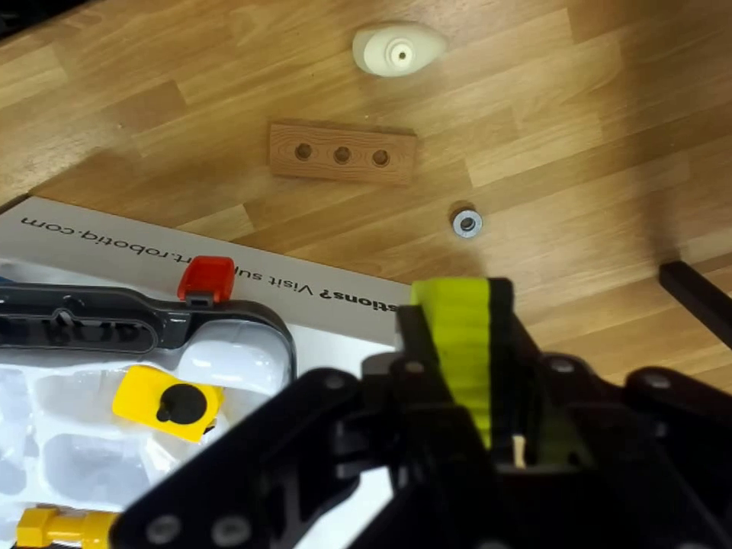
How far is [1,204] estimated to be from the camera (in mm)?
453

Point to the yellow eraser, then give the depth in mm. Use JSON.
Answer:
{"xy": [460, 344], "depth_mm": 147}

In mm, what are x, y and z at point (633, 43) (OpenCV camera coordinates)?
(193, -167, 409)

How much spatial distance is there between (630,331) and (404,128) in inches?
11.08

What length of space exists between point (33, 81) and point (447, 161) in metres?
0.32

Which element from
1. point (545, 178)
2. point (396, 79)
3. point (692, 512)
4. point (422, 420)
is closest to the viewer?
point (692, 512)

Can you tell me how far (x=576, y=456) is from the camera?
0.333 ft

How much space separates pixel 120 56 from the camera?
16.00 inches

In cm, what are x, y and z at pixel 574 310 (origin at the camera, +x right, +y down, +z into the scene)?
(18.7, 3.3, 50.6)

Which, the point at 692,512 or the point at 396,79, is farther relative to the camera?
the point at 396,79

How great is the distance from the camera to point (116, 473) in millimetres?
410

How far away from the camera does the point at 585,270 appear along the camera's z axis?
48.9 centimetres

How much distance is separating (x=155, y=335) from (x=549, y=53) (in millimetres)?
336

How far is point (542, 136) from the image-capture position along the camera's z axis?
1.434 ft

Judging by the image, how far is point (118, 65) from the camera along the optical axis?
1.342ft

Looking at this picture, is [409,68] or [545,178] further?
[545,178]

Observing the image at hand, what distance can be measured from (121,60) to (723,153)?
18.31 inches

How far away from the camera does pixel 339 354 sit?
0.39 m
